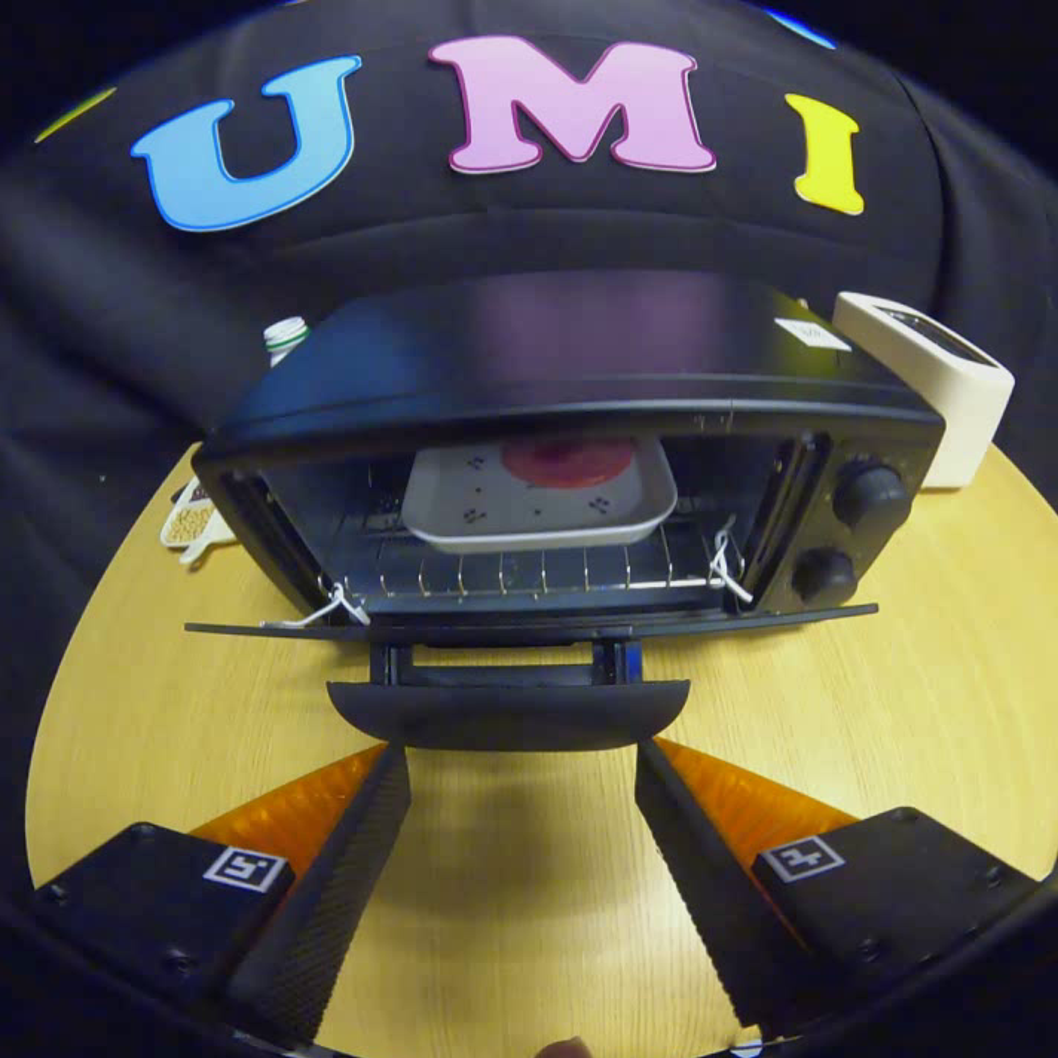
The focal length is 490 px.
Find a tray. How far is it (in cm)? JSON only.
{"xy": [534, 498], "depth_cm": 27.2}
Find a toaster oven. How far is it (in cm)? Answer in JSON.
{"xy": [586, 431], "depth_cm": 14.7}
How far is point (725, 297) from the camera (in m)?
0.23
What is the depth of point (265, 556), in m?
0.20
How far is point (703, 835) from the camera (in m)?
0.08
